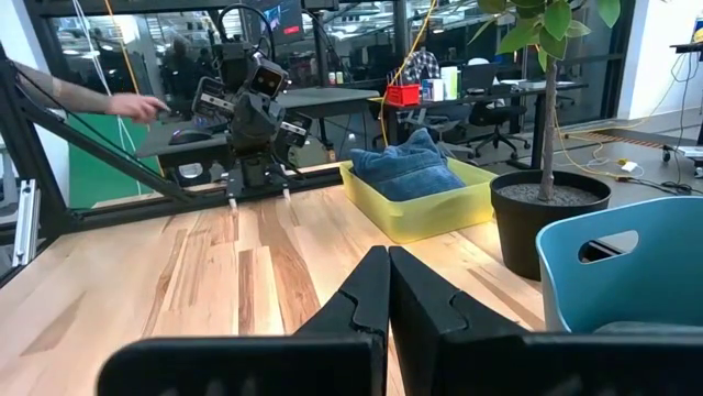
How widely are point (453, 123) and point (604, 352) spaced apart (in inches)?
155.88

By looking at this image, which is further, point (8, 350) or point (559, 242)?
point (8, 350)

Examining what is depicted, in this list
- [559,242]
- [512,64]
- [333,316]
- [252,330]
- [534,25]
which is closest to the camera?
[333,316]

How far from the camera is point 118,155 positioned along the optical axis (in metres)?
0.640

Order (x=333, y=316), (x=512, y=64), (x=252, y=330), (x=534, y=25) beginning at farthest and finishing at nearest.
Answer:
(x=512, y=64) > (x=252, y=330) > (x=534, y=25) > (x=333, y=316)

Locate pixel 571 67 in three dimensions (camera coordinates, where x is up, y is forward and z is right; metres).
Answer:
(1.468, 3.934, 2.374)

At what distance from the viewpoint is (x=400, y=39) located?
3473 mm

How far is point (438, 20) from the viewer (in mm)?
3330

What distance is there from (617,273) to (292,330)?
11.64 inches

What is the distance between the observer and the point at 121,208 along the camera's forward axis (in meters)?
0.712

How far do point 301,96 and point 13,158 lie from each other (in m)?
0.905

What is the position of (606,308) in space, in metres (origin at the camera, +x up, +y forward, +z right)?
(-0.091, 0.297, 0.209)

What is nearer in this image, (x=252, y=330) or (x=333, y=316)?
(x=333, y=316)

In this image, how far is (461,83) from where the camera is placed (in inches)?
104.82

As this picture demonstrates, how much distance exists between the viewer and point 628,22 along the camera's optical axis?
377.7 centimetres

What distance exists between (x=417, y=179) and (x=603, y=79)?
15.183 feet

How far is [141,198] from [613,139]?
15.727 ft

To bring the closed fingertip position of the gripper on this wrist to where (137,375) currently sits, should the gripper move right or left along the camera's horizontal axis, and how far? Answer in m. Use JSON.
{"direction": "left", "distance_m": 0.032}

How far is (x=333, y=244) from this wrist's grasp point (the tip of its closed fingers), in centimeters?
41.9

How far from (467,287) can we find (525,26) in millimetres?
264

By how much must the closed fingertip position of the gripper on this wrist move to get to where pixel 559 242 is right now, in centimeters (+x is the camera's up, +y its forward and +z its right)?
(-1.3, 15.4, 13.9)

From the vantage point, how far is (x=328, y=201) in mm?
693

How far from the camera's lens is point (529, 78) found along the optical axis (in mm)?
3094

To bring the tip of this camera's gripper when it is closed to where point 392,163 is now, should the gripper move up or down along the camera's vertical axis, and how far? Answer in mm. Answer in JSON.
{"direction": "up", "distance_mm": 76}

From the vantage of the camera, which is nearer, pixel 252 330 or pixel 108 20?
pixel 252 330

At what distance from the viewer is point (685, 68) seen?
12.567 ft

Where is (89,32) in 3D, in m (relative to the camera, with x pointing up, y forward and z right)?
(1.457, 3.077, -2.346)
